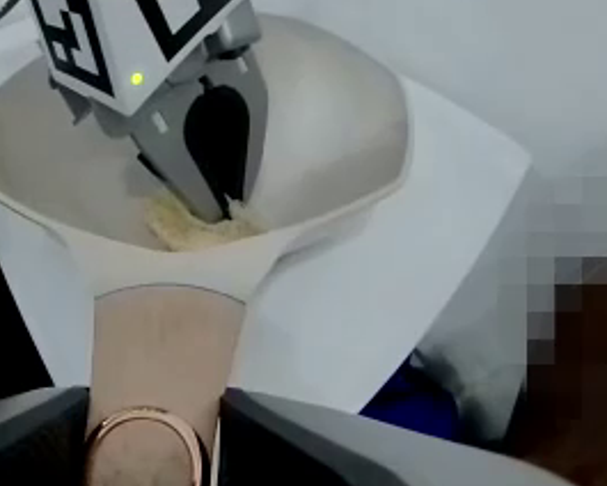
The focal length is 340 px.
Looking from the camera, how much further away is pixel (438,58) than pixel (218,92), in cm? Format: JSON
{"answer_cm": 17.9}
Looking from the camera, how much further away is pixel (166,113) than pixel (170,67), in cm? Format: JSON
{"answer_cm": 4.6}
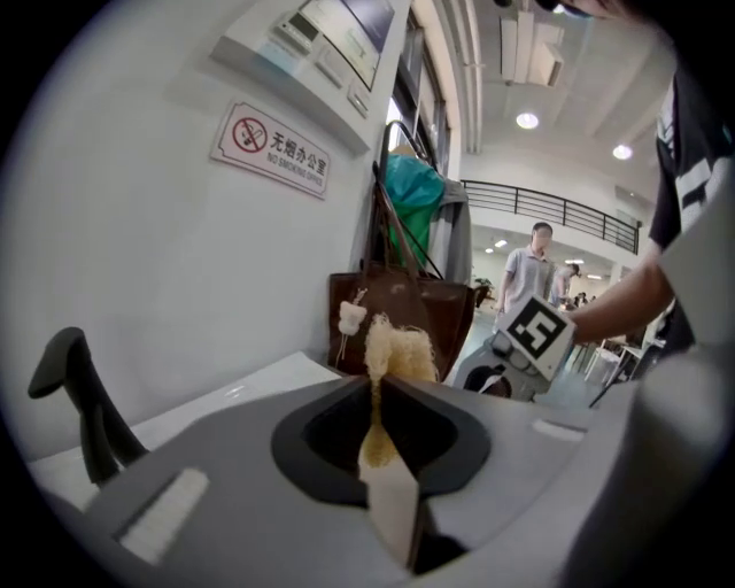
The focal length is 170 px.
Looking from the camera, how much further away is pixel (318,340) than pixel (387,338), in cm? Format: JSON
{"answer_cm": 34.7}
Looking from the camera, how much further away is pixel (278,223) than pixel (292,415), in cm? Format: JSON
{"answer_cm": 23.1}
